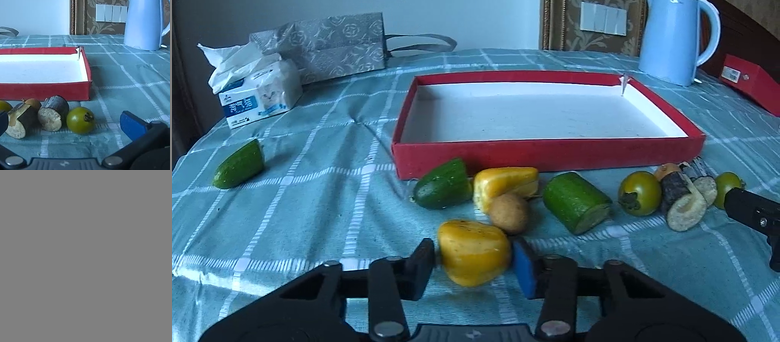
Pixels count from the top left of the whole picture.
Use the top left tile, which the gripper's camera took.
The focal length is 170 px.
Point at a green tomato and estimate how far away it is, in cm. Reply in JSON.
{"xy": [80, 119], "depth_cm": 18.7}
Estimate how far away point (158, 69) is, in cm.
38.8
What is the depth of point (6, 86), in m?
0.252
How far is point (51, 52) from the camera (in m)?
0.428
